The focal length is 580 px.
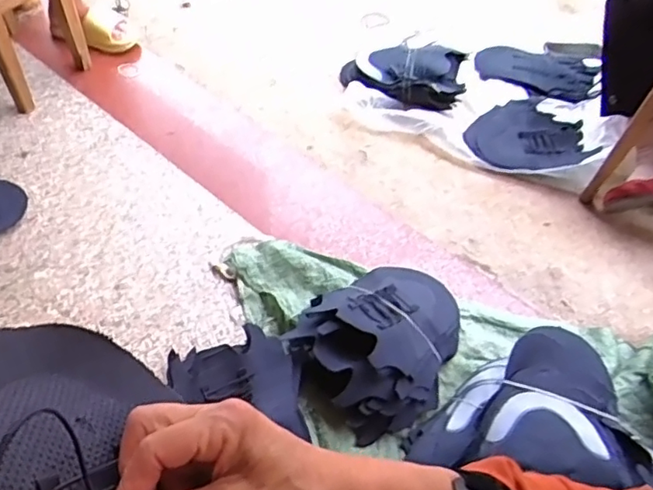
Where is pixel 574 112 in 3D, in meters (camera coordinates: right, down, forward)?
(0.608, -0.322, 1.502)

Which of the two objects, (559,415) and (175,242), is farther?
(175,242)

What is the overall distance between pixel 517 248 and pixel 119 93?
0.97 m

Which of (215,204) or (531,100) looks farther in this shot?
(531,100)

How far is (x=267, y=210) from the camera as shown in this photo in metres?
1.18

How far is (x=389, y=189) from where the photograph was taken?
4.013 ft

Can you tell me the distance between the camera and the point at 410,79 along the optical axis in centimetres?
142.1

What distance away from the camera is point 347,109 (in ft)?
4.58

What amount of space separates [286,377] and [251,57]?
0.92 m

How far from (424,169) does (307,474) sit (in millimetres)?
1132

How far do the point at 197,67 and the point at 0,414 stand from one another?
1277 mm

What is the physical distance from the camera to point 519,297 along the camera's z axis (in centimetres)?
109.3

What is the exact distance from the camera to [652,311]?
1.15 m

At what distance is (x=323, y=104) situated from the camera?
4.606ft

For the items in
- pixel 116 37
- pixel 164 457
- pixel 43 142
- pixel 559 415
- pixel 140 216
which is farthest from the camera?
pixel 116 37

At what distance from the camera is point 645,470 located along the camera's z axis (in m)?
0.77

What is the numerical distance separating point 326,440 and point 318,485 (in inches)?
23.34

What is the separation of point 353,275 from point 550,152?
641 mm

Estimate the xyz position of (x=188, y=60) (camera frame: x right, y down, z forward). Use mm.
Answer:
(-346, -459, 1453)

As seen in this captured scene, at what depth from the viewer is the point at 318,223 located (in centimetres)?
114.8

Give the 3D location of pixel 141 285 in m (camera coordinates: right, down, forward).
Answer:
(-0.331, 0.072, 1.017)

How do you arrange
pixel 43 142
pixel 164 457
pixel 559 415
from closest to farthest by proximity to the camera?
1. pixel 164 457
2. pixel 559 415
3. pixel 43 142

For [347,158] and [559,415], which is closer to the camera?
[559,415]
